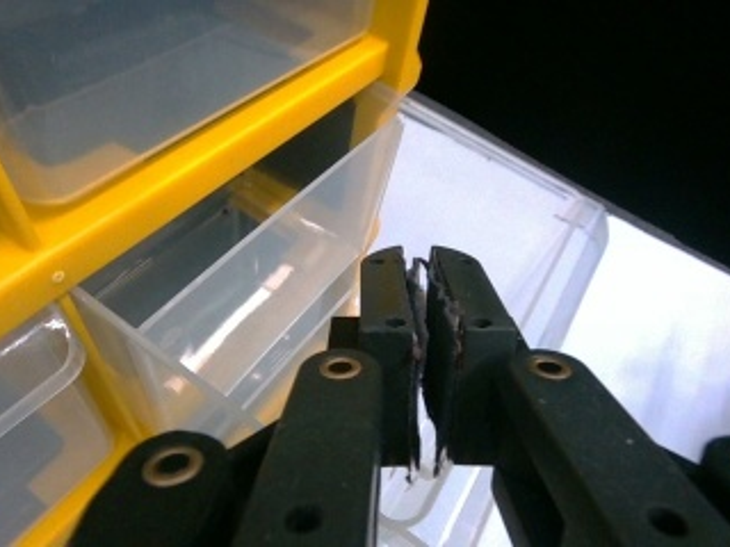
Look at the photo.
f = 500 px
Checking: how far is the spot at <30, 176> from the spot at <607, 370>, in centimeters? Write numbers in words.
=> Thirty-seven centimetres.
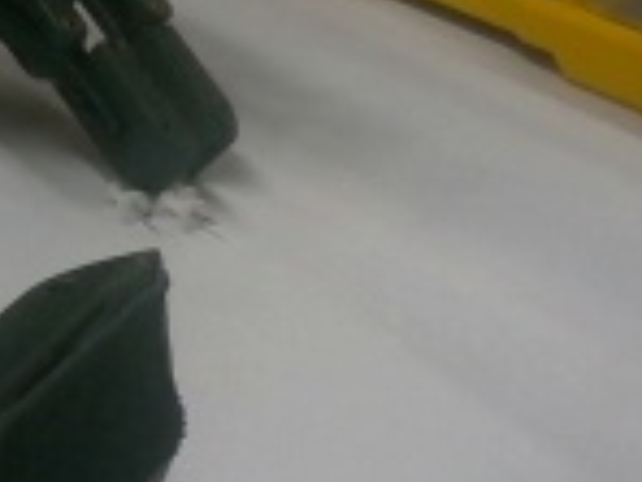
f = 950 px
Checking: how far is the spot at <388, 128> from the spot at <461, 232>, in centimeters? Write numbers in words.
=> Seven centimetres.
